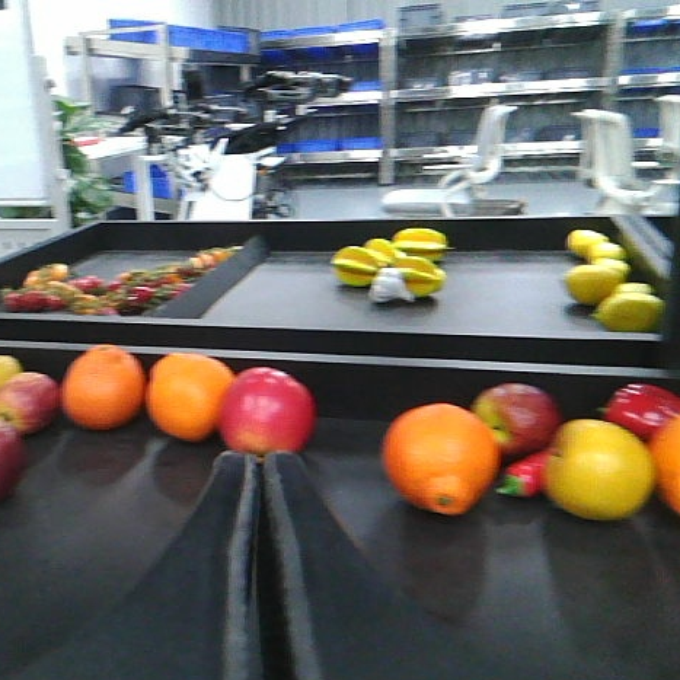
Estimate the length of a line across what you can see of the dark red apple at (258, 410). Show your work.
Actual span: about 9.1 cm
Edge pixels: (223, 403), (313, 421)
Span in the image = sqrt((313 - 223)^2 + (421 - 403)^2) = 92 px
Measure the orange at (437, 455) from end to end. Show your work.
Actual span: about 9.4 cm
Edge pixels: (388, 431), (491, 482)
Span in the image = sqrt((491 - 388)^2 + (482 - 431)^2) = 115 px
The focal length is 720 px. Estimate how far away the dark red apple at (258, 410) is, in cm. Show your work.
Depth = focal length * actual span / span in the image = 720 * 9.1 / 92 = 71.2 cm
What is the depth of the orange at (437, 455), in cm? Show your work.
Depth = focal length * actual span / span in the image = 720 * 9.4 / 115 = 58.9 cm
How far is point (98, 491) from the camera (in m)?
0.697
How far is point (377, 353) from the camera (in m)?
0.888
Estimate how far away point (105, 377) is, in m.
0.790
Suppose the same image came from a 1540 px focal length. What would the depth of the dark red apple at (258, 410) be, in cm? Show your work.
Depth = focal length * actual span / span in the image = 1540 * 9.1 / 92 = 152.3 cm
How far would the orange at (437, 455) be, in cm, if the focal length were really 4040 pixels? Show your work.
Depth = focal length * actual span / span in the image = 4040 * 9.4 / 115 = 330.2 cm
